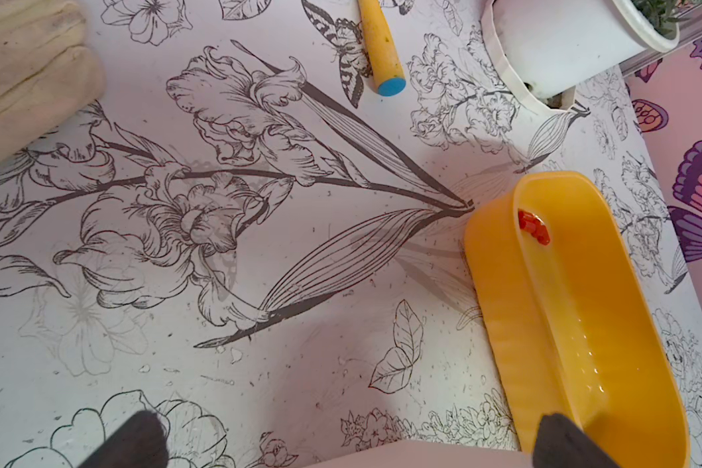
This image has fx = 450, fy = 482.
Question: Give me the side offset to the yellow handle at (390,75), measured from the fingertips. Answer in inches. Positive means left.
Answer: -1.2

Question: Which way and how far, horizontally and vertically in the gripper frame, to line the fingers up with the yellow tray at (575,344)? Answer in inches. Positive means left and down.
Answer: (-8.6, 9.4)

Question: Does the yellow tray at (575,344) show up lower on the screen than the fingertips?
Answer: no

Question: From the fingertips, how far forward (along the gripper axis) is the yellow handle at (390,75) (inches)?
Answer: 12.2

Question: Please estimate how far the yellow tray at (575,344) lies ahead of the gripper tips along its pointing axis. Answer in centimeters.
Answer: 26.3

